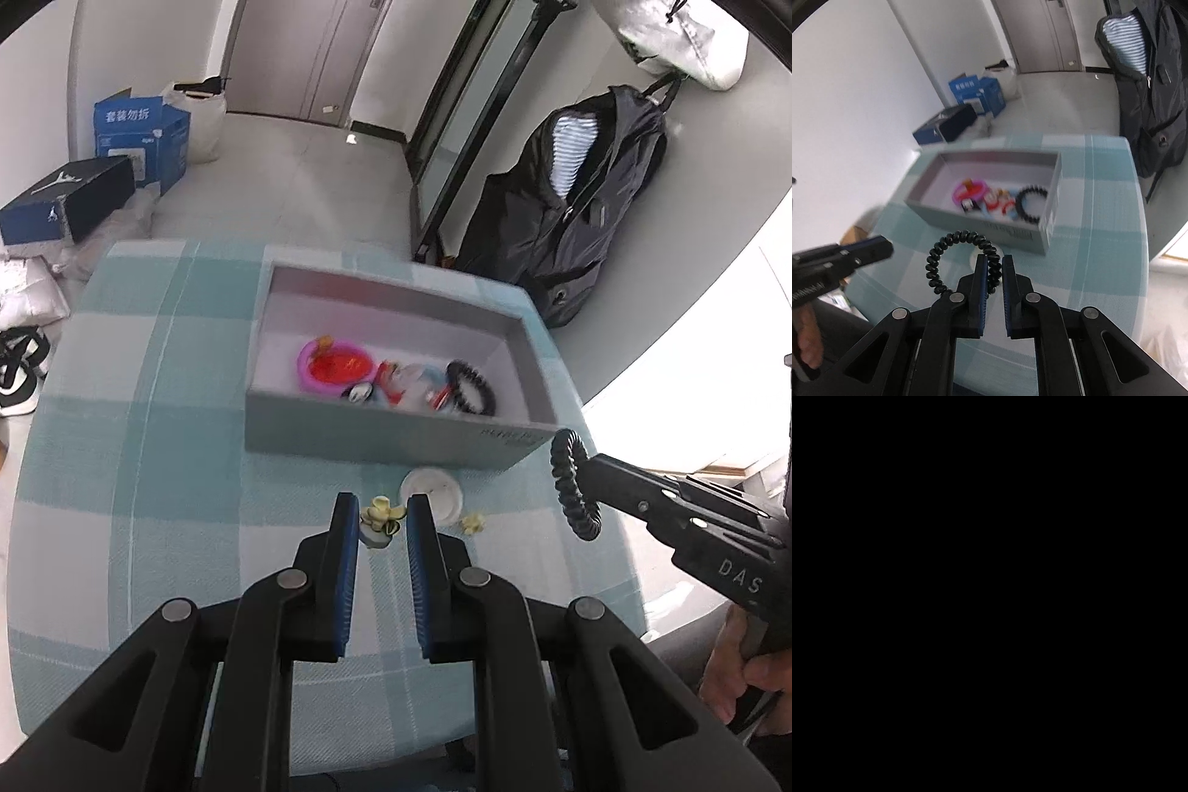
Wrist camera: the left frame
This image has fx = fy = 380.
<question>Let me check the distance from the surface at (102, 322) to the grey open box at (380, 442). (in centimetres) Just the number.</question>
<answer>22.1</answer>
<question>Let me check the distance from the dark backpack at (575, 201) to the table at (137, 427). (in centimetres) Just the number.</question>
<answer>54.2</answer>
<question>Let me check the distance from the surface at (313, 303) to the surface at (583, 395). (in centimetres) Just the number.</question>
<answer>45.8</answer>
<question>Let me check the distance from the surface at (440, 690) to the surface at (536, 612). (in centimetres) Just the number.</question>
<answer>14.7</answer>
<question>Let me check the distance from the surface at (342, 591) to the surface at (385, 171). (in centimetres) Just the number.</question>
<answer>190.7</answer>
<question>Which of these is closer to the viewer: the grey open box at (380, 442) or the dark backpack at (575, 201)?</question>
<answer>grey open box</answer>
